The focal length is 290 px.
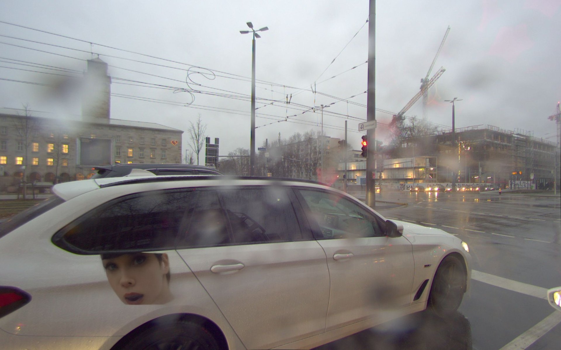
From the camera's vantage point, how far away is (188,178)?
2.06 meters

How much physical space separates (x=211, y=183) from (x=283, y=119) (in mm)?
21600

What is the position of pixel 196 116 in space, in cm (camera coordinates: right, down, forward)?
(-662, -446, 2203)

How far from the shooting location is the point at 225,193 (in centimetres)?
216

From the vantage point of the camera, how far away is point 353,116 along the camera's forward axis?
15.0 m

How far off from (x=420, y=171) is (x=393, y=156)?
25.9ft

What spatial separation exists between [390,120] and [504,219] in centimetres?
637

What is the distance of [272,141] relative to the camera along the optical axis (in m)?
23.4

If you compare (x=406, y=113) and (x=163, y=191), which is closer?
(x=163, y=191)

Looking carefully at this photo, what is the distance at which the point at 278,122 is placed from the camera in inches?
918

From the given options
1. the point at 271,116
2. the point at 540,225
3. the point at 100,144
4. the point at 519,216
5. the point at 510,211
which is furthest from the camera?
the point at 100,144

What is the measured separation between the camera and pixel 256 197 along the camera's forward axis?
2309 millimetres

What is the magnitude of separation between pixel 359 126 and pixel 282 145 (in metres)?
9.43

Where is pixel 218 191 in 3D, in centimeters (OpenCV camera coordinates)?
(-48, 10, 214)

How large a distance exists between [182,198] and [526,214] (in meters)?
14.2

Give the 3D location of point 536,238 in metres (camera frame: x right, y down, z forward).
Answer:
(6.30, 1.47, 7.12)

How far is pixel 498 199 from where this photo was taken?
122ft

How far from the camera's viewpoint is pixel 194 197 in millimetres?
2045

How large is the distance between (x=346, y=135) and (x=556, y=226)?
29.1 ft

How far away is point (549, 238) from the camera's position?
7051 mm

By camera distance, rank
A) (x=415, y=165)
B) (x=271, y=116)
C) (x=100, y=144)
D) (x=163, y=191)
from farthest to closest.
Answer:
(x=415, y=165)
(x=100, y=144)
(x=271, y=116)
(x=163, y=191)

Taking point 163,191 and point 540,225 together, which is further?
point 540,225

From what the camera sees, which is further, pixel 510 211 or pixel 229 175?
pixel 510 211
